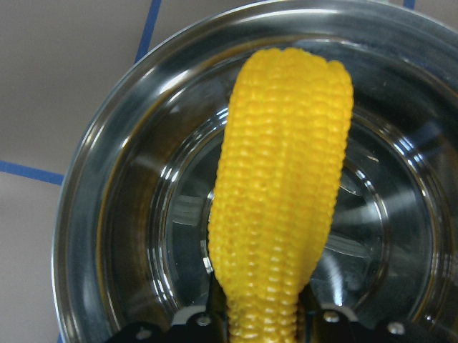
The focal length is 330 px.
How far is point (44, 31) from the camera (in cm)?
33.3
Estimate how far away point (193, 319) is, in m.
0.11
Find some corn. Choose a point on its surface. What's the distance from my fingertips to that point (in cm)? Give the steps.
Where the fingertips would meet: pixel (256, 291), depth ≈ 16.0 cm
Corn: pixel (291, 101), depth ≈ 12.1 cm
Forward = object depth − fingertip depth = 12.1 − 16.0 = -3.9 cm
Right of the fingertips ≈ 1.0 cm
Down from the fingertips ≈ -8.4 cm
Distance = √(forward² + right² + down²) = √((-3.9)² + 1.0² + (-8.4)²) = 9.3 cm
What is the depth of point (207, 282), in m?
0.23
